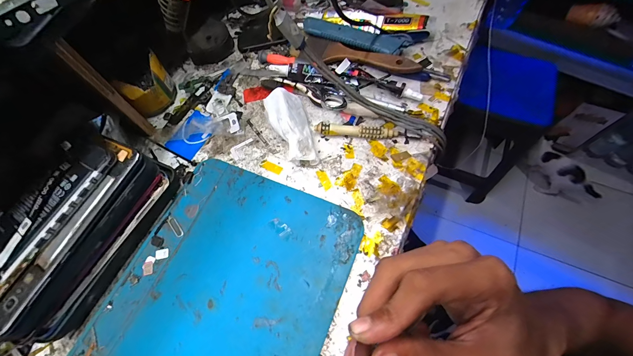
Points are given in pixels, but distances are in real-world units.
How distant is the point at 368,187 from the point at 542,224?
4.294 feet

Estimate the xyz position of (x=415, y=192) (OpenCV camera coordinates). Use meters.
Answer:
(0.102, 0.015, 0.277)

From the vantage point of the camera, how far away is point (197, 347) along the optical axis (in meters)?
0.233

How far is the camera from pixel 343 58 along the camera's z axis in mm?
353

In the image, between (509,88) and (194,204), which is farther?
(509,88)

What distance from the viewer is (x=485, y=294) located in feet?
0.428

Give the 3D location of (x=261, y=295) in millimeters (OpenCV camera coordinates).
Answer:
(-50, 107, 246)

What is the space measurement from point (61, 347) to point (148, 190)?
15.7 centimetres

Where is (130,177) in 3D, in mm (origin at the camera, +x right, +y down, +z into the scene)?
(-159, 0, 230)

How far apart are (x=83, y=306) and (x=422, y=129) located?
375 mm

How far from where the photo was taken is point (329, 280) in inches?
9.70

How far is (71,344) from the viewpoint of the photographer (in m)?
0.242

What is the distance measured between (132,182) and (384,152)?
248mm

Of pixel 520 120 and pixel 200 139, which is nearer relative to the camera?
pixel 200 139

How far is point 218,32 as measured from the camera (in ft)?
1.223

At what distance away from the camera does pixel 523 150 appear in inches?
41.62

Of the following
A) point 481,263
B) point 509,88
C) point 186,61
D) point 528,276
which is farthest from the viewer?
point 528,276

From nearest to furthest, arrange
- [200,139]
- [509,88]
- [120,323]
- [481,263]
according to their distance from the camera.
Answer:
[481,263]
[120,323]
[200,139]
[509,88]

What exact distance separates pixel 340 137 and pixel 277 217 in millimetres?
117

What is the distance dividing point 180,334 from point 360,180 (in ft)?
0.723

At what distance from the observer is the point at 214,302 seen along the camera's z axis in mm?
246

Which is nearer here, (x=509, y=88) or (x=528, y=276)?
(x=509, y=88)

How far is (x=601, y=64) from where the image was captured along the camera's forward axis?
74.9cm
